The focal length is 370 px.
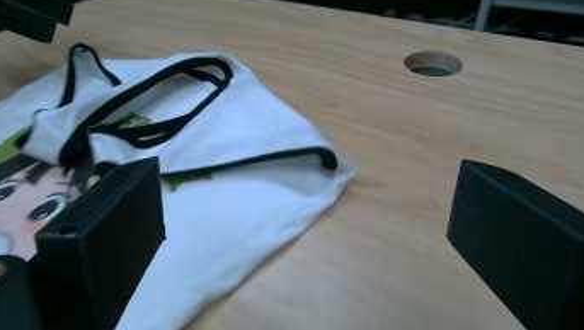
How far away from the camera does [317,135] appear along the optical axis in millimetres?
241

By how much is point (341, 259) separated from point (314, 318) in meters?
0.04

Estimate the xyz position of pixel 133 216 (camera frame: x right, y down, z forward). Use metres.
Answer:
(-0.035, 0.012, 0.081)

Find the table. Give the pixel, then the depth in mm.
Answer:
(433, 62), 347 mm

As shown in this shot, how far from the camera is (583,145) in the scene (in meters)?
0.25

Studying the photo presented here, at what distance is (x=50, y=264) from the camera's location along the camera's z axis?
0.06 m

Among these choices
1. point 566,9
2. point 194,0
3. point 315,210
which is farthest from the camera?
point 566,9

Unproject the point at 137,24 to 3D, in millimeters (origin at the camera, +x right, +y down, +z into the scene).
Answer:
(-207, -187, 475)

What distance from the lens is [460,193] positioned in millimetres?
99

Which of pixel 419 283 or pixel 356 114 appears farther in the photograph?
pixel 356 114

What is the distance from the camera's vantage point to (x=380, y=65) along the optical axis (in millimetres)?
345

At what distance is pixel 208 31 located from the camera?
436 millimetres

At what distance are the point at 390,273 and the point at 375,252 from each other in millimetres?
13

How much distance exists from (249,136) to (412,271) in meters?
0.14

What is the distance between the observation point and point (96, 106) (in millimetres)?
271

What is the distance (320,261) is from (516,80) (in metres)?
0.23

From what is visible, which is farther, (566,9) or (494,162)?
(566,9)

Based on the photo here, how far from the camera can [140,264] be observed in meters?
0.08
